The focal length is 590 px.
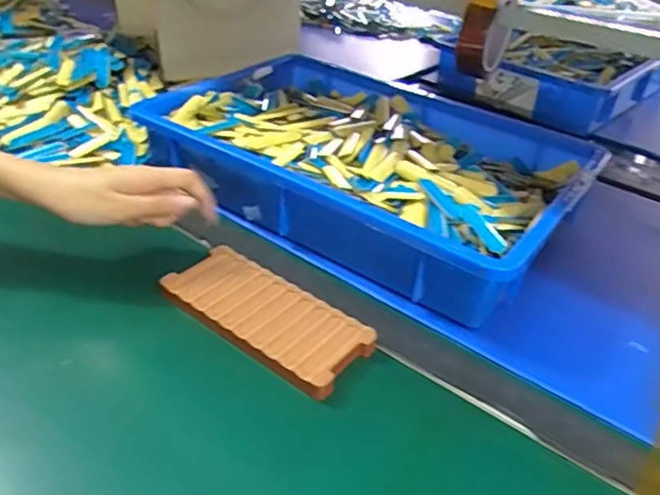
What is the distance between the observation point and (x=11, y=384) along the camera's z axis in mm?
420

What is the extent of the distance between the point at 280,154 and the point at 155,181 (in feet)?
0.482

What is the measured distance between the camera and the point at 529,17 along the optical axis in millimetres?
1324

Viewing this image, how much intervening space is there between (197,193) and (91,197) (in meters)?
0.088

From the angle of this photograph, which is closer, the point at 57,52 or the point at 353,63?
the point at 57,52

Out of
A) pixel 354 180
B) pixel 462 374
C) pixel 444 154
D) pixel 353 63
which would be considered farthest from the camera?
pixel 353 63

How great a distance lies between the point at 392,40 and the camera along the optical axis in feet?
4.181

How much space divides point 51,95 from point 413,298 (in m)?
0.558

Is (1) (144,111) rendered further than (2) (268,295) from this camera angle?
Yes

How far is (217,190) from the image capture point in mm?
637

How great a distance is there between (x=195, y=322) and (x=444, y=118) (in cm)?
40.4

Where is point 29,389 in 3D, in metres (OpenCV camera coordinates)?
(-0.213, 0.101, 0.416)

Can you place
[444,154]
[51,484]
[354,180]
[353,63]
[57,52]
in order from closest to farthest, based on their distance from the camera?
1. [51,484]
2. [354,180]
3. [444,154]
4. [57,52]
5. [353,63]

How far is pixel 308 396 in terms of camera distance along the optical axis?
417mm

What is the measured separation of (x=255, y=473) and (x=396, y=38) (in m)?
1.099

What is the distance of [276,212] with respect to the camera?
22.16 inches

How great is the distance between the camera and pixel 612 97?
2.751 feet

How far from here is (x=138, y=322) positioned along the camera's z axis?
0.484 m

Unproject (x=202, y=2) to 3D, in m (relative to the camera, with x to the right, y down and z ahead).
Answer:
(-0.185, -0.356, 0.851)

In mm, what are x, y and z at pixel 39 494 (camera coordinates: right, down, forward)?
(-174, 148, 352)

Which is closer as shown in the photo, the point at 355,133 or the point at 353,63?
the point at 355,133

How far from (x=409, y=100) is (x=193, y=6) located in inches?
14.26

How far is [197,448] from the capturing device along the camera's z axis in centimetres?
38.2
